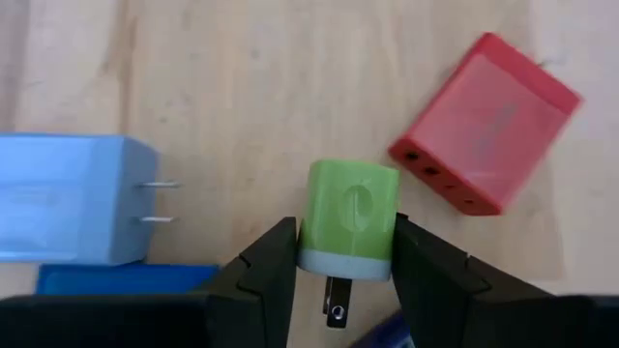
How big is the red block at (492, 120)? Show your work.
True size ~ 5.9 cm
Edges: (436, 192), (536, 64)
Apparent size = sqrt((536 - 436)**2 + (192 - 64)**2) = 162 px
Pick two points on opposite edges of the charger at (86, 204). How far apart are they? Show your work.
True size ~ 4.3 cm
Edges: (85, 263), (88, 135)
Apparent size = sqrt((88 - 85)**2 + (263 - 135)**2) = 128 px
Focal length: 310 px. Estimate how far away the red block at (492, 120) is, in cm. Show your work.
Distance = focal length * true size / apparent size = 310 * 5.9 / 162 = 11.3 cm
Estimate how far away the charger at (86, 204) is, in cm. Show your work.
Distance = focal length * true size / apparent size = 310 * 4.3 / 128 = 10.4 cm
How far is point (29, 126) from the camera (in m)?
0.133
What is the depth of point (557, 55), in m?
0.144
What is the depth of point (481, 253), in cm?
13.0
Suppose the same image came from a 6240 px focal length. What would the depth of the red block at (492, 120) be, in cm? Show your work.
Distance = focal length * true size / apparent size = 6240 * 5.9 / 162 = 227.3 cm
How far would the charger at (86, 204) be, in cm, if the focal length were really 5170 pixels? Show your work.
Distance = focal length * true size / apparent size = 5170 * 4.3 / 128 = 173.7 cm
